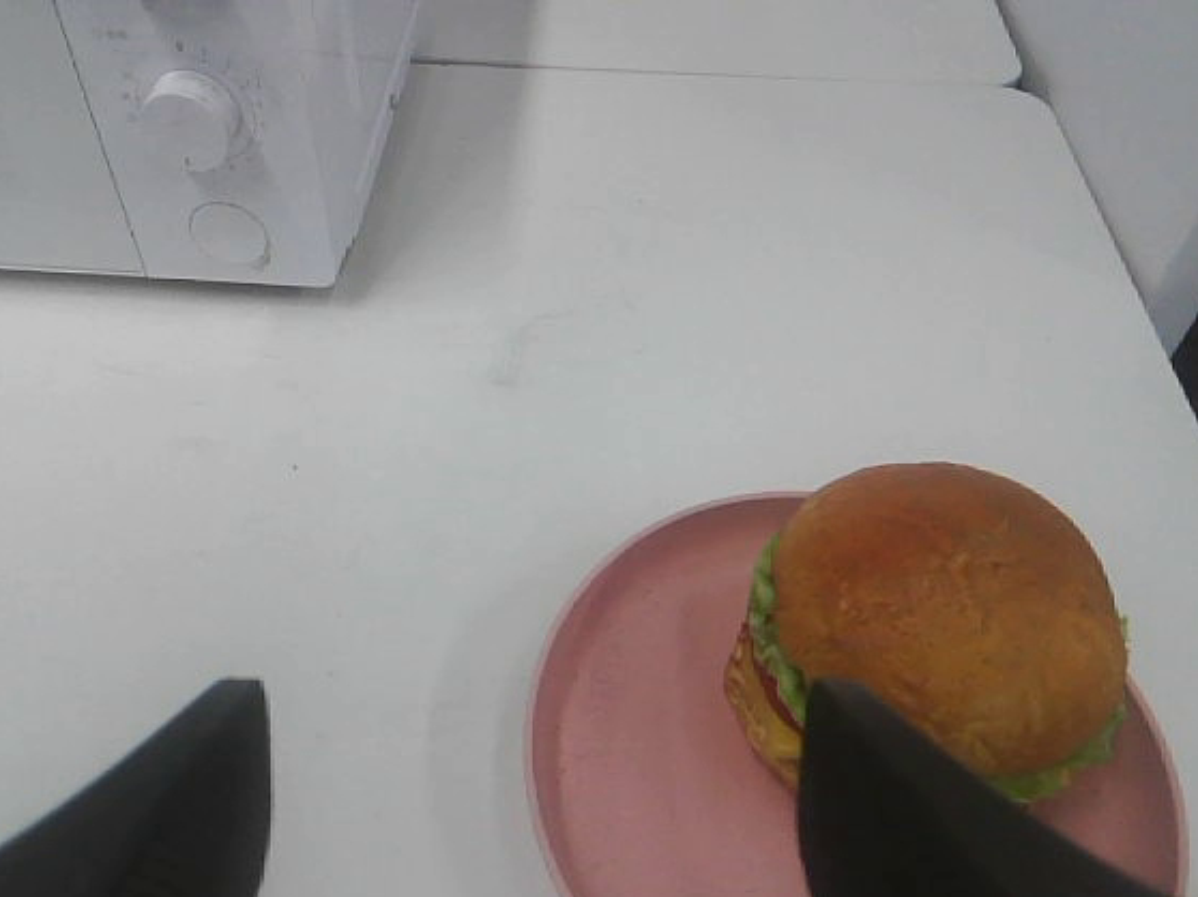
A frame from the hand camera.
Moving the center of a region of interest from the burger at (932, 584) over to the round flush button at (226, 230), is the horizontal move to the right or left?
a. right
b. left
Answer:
b
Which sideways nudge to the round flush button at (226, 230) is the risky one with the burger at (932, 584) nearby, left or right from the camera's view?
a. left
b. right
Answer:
b
